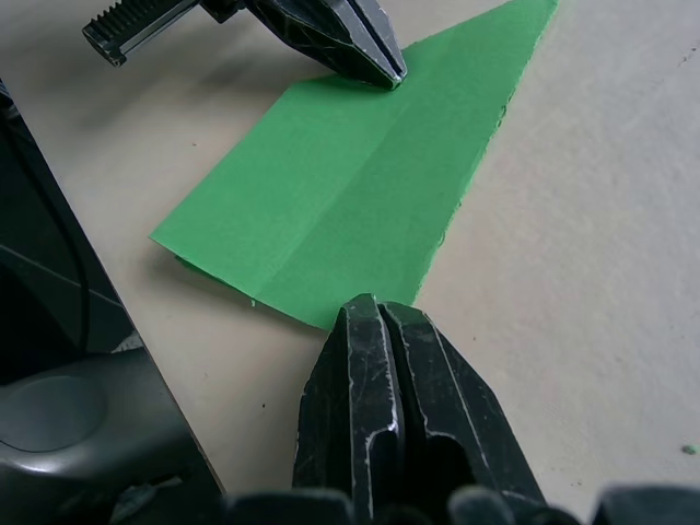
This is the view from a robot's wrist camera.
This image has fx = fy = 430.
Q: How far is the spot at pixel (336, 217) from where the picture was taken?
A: roughly 12.6 centimetres
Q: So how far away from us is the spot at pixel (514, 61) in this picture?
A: roughly 13.8 centimetres
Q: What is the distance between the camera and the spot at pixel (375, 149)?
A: roughly 13.6 centimetres
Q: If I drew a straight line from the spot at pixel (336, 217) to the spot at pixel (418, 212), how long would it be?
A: roughly 2.4 centimetres
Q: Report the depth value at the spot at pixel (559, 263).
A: roughly 10.7 centimetres
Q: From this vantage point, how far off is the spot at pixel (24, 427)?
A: roughly 23.6 centimetres
